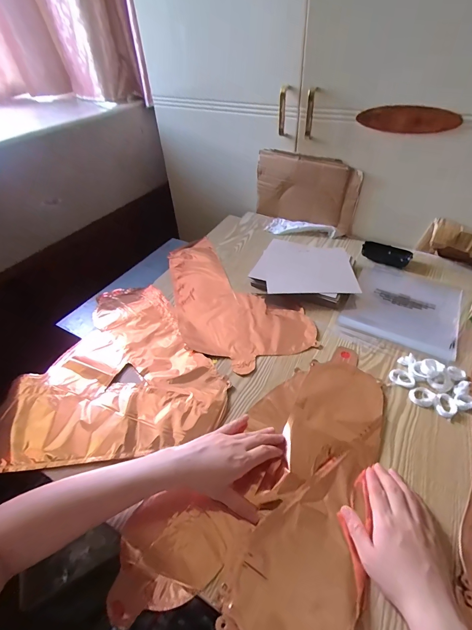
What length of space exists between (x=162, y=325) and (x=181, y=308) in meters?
0.06

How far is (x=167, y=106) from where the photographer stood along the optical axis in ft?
3.38

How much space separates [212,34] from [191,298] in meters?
0.99

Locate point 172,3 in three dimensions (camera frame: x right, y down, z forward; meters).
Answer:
(-0.192, -0.935, 0.929)

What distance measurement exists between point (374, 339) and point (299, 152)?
20.28 inches

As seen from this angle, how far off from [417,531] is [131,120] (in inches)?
55.77

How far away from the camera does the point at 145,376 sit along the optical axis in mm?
529

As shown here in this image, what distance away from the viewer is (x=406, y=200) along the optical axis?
74.9 centimetres

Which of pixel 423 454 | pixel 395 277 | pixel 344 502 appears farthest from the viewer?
pixel 395 277

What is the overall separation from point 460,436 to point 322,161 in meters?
0.66

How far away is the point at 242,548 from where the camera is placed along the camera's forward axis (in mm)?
352

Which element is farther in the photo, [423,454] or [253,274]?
[253,274]

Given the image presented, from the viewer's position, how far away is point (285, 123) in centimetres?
76.0

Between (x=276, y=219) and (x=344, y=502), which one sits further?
(x=276, y=219)

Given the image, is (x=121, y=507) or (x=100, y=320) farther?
(x=100, y=320)

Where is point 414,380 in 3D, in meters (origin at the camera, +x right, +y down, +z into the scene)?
(0.289, 0.107, 0.502)

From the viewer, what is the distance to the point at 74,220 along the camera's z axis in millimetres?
1211

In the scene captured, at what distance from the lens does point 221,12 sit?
1.04 metres

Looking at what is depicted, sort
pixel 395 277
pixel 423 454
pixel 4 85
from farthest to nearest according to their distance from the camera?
1. pixel 4 85
2. pixel 395 277
3. pixel 423 454

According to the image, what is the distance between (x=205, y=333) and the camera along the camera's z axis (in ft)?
1.98

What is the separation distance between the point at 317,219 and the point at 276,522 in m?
0.75

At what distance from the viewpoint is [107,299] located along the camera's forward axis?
0.69 metres

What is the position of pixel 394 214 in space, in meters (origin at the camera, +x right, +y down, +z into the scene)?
(0.396, -0.252, 0.775)
